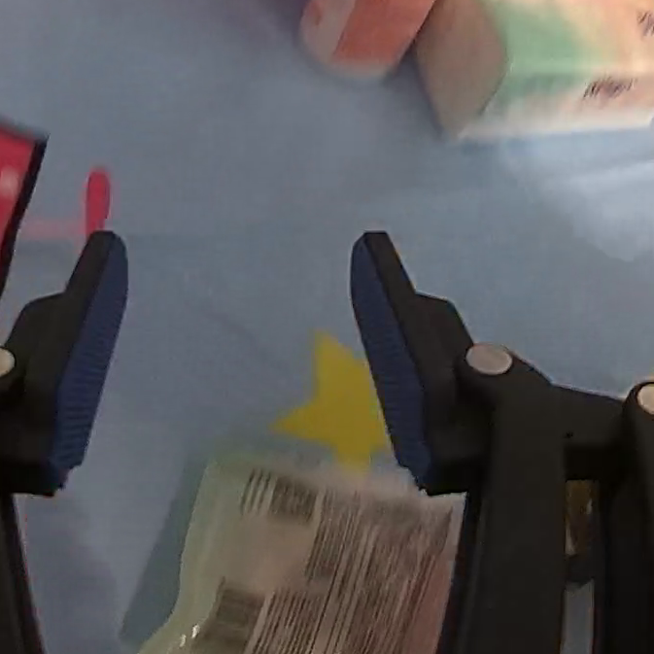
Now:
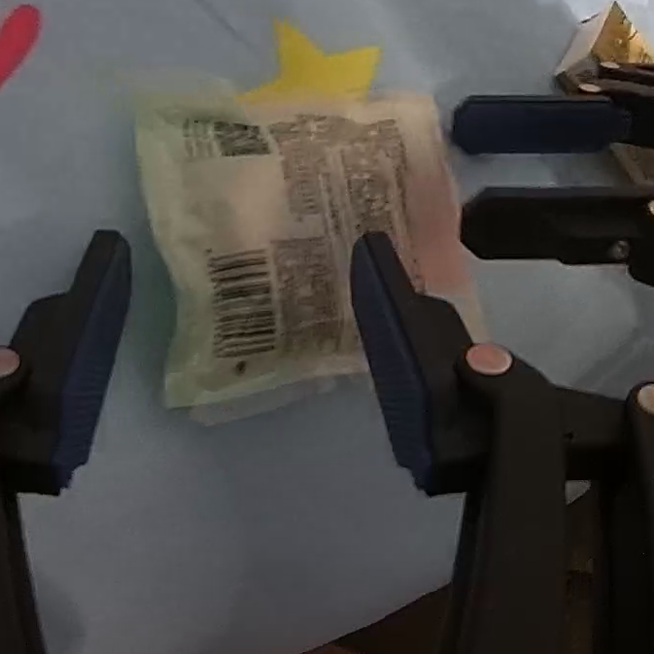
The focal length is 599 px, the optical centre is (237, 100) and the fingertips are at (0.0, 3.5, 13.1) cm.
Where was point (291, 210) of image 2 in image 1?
[307, 569]
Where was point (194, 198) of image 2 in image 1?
[229, 536]
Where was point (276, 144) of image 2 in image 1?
[319, 515]
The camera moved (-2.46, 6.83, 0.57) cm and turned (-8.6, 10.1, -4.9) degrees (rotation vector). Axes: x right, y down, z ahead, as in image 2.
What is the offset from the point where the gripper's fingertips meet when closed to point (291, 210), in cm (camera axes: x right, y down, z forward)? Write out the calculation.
Same point in image 1: (307, 569)
Lens distortion: too large to triangulate
Depth by eye ≈ 13.5 cm
Right of the camera = (x − centre x) × depth / focal length = (291 − 237) × 13.5 / 599 = 1.2 cm
Down from the camera = (y − centre y) × depth / focal length = (210 − 100) × 13.5 / 599 = 2.5 cm
From the fingertips = (right, down, depth) − fingertips = (1.2, 2.5, 13.5) − (0.0, 3.5, 13.1) = (1.2, -1.0, 0.4) cm
If I closed now, would that point be between the fingertips? maybe
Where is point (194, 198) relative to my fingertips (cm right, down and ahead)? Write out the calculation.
Same point in image 1: (229, 536)
Lens distortion: too large to triangulate
Depth by eye ≈ 13.0 cm
Right of the camera = (x − centre x) × depth / focal length = (194 − 237) × 13.0 / 599 = -0.9 cm
Down from the camera = (y − centre y) × depth / focal length = (198 − 100) × 13.0 / 599 = 2.1 cm
From the fingertips = (right, down, depth) − fingertips = (-0.9, 2.1, 13.0) − (0.0, 3.5, 13.1) = (-0.9, -1.4, -0.1) cm
If I closed now, would that point be between the fingertips? maybe
